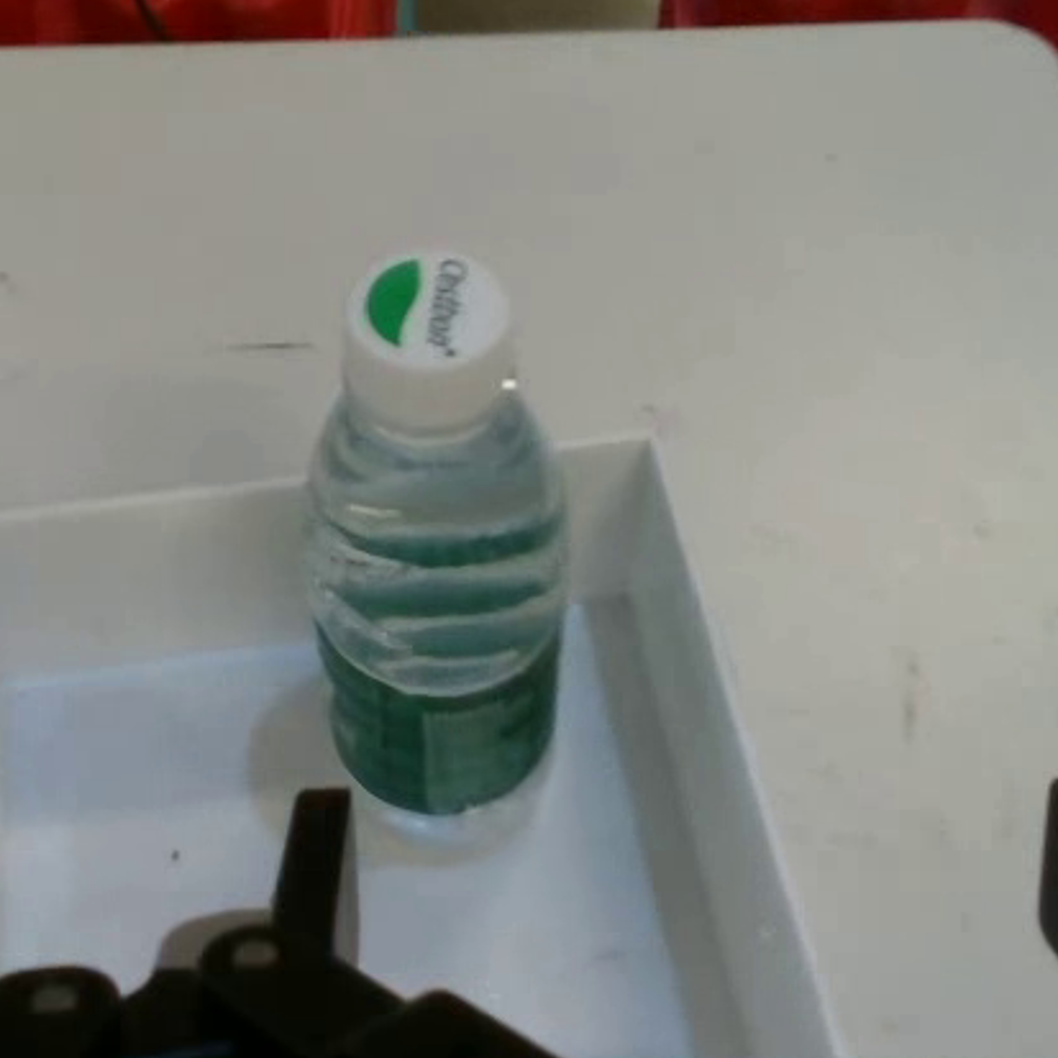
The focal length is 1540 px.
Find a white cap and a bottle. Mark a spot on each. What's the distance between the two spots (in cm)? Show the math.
White cap: pixel (426, 318), depth ≈ 28.4 cm
Bottle: pixel (439, 513), depth ≈ 31.2 cm
Offset across the image ≈ 3.5 cm
Depth offset = 31.2 − 28.4 = 2.8 cm
Distance = √(offset across the image² + depth offset²) = √(3.5² + 2.8²) = 4.5 cm
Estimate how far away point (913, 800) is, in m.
0.432
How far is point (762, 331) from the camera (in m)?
0.534
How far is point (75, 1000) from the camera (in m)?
0.122
